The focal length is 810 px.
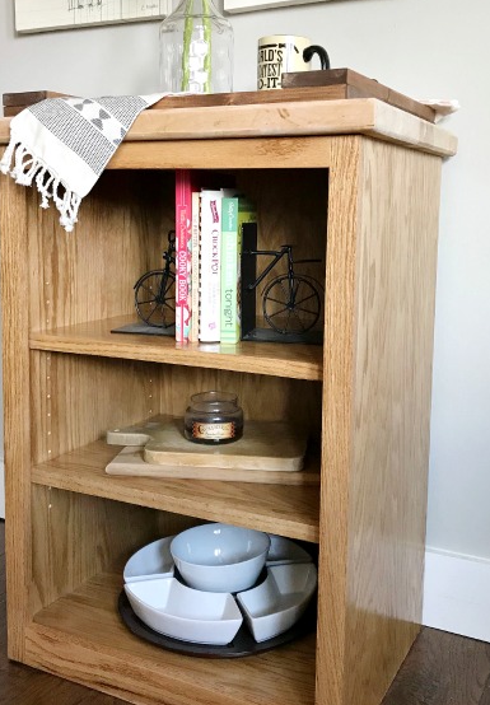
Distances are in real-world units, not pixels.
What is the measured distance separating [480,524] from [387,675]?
0.97ft

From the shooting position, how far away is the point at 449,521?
54.4 inches

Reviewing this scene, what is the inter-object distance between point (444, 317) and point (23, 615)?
0.82 meters

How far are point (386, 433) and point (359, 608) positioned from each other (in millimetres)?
231

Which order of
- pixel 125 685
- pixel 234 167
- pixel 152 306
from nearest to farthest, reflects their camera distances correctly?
pixel 234 167
pixel 125 685
pixel 152 306

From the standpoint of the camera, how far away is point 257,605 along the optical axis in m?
1.25

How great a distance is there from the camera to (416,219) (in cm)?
117

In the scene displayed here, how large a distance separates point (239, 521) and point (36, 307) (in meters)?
0.45

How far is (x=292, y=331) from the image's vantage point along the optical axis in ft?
4.10

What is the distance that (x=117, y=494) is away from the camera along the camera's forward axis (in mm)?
1187

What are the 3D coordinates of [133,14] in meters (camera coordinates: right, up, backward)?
(-0.21, 0.64, -1.51)

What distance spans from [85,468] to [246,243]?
0.42m

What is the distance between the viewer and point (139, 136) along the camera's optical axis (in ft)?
3.45

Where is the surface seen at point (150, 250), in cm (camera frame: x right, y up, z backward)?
(-17, 19, -149)

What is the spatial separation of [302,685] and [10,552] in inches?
18.9

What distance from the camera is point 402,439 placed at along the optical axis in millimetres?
1200

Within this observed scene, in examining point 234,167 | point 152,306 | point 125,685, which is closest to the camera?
point 234,167

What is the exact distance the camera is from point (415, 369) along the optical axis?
1.24 m

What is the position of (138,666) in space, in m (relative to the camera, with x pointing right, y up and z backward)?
(-0.15, -0.45, -1.17)

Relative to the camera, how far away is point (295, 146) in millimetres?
956

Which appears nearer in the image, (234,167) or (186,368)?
(234,167)

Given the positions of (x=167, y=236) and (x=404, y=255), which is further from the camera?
(x=167, y=236)
